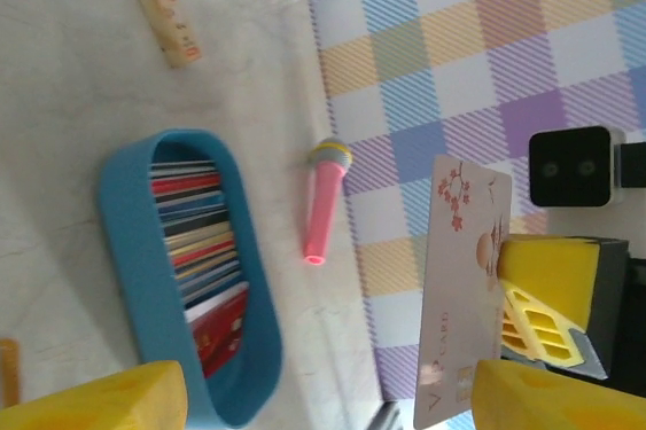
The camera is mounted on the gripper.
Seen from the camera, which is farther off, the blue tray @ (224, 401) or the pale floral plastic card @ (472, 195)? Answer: blue tray
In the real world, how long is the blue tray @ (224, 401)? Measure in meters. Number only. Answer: 0.183
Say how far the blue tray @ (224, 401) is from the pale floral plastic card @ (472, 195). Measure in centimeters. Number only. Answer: 24.0
